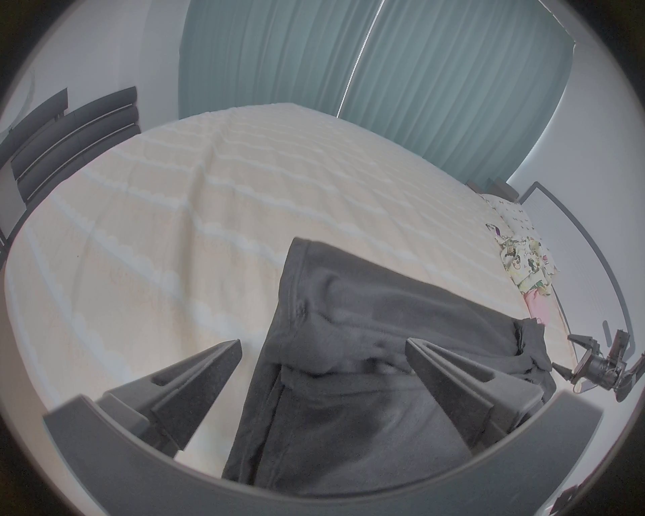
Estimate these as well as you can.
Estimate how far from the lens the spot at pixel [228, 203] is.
183 mm
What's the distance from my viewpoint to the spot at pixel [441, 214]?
379 mm
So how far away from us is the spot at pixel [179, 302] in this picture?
105 mm
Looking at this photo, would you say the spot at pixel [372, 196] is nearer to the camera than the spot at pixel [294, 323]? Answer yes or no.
No
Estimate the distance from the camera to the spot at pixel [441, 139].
1090 mm
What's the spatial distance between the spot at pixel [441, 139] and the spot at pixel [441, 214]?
1324 mm
